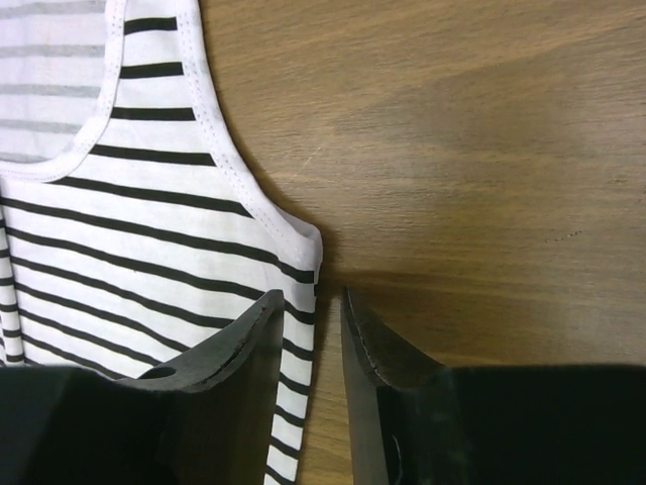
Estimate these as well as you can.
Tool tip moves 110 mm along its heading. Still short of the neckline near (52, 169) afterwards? No.
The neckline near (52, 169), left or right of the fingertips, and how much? Left by 5.5 in.
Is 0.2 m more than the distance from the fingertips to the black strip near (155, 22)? Yes.
